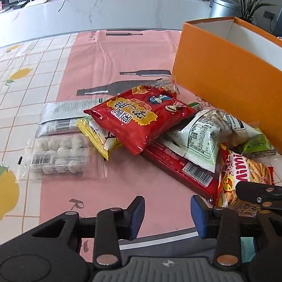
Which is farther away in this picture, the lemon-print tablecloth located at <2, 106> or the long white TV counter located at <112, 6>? The long white TV counter
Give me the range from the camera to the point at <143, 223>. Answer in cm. Roughly 19.9 cm
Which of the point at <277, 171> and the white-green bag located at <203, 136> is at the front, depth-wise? The white-green bag located at <203, 136>
